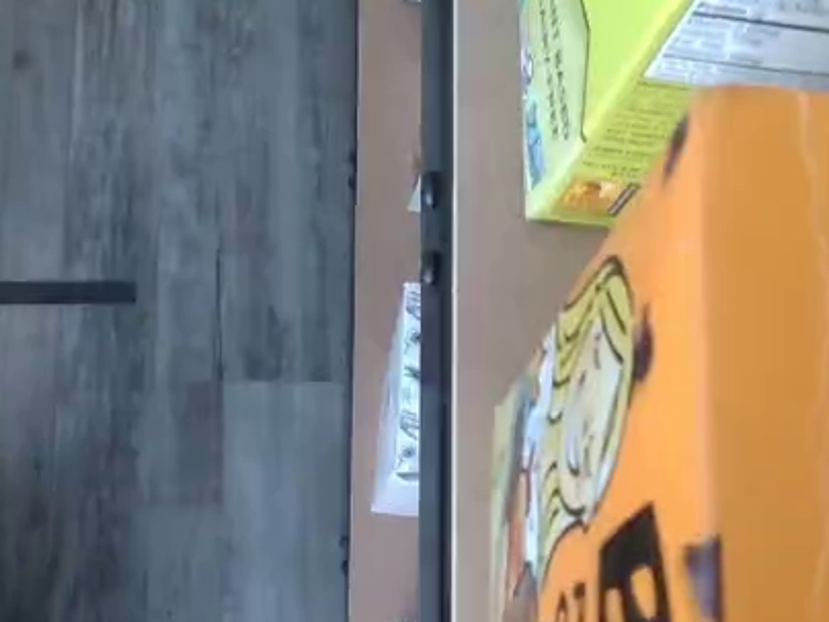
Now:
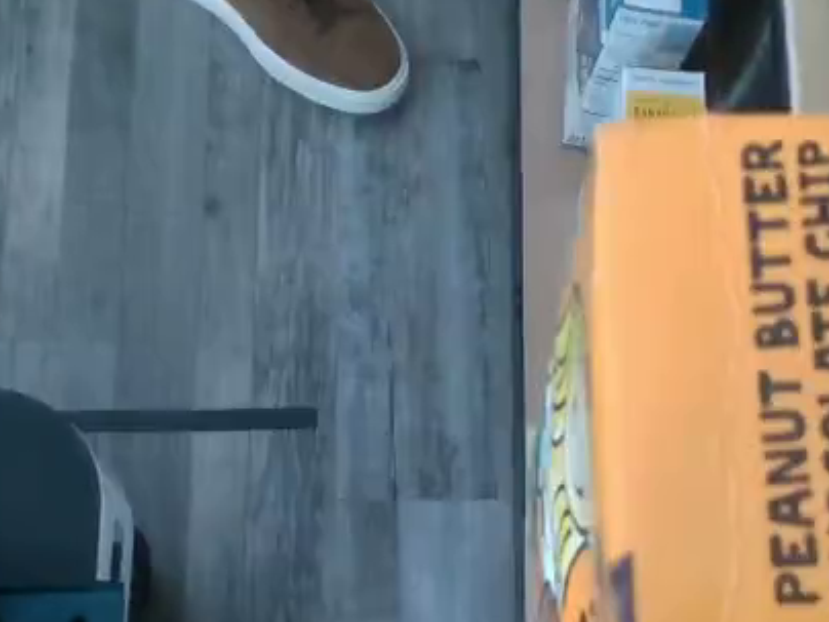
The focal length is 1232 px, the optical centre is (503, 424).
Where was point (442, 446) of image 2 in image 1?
[271, 325]
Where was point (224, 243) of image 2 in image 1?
[35, 100]
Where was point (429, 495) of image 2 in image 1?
[258, 377]
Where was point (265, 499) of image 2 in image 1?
[77, 378]
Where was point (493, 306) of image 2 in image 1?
[331, 178]
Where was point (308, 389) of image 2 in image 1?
[127, 261]
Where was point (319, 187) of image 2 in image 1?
[141, 42]
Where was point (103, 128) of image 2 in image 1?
out of view
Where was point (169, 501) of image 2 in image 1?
out of view
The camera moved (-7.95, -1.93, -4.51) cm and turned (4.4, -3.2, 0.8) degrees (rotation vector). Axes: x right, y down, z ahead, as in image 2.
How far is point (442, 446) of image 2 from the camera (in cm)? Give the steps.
Same point in image 1: (271, 325)
Lens distortion: small
With the camera's turn undone = (271, 325) rotated by (-4.4, 3.2, -0.8) degrees = (342, 423)
Disparity in x = 342 - 442 = -100 px
Pixels from centre = 342 - 503 = -161 px
Depth = (focal length * move right - pixels from centre * move ahead) / disparity = (1232 * (-7.95) - (-161) * (-4.51)) / (-100) = (-9794.4 - 726.11) / (-100) = -10520.51 / (-100) = 105.2 cm
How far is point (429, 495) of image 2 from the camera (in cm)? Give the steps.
Same point in image 1: (258, 377)
Lens distortion: small
With the camera's turn undone = (258, 377) rotated by (-4.4, 3.2, -0.8) degrees = (329, 475)
Disparity in x = 329 - 429 = -100 px
Pixels from centre = 329 - 503 = -174 px
Depth = (focal length * move right - pixels from centre * move ahead) / disparity = (1232 * (-7.95) - (-174) * (-4.51)) / (-100) = (-9794.4 - 784.74) / (-100) = -10579.14 / (-100) = 105.8 cm
